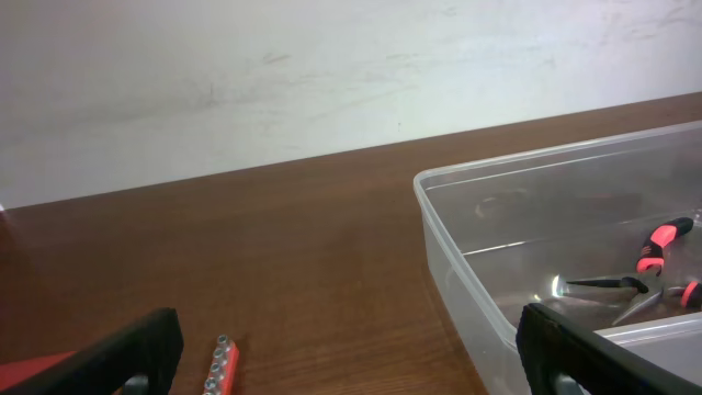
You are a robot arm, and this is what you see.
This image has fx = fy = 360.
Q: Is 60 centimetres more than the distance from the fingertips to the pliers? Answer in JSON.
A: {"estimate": true}
